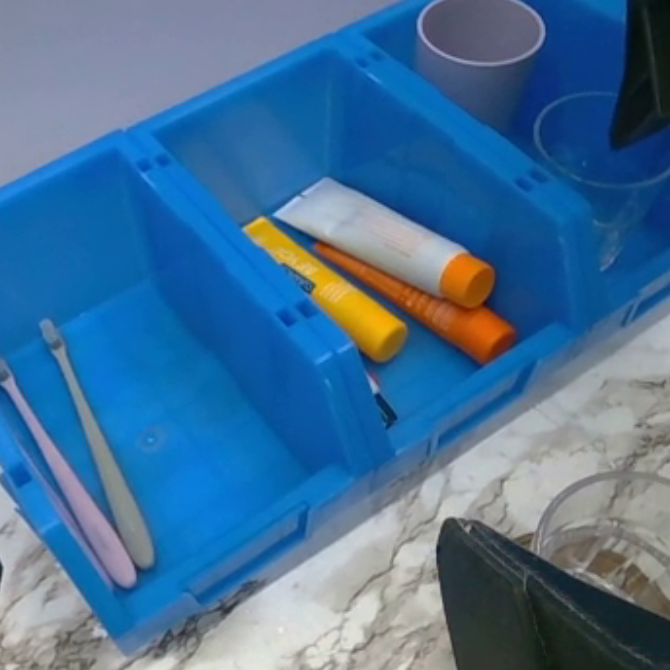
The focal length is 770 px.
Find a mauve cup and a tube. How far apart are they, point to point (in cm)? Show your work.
Mauve cup: pixel (482, 37), depth ≈ 50.2 cm
Tube: pixel (334, 213), depth ≈ 51.0 cm
Offset across the image ≈ 15.1 cm
Depth offset = 51.0 − 50.2 = 0.8 cm
Distance = √(offset across the image² + depth offset²) = √(15.1² + 0.8²) = 15.1 cm
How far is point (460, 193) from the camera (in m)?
0.438
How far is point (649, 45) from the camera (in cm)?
36.5
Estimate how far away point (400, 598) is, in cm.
40.5
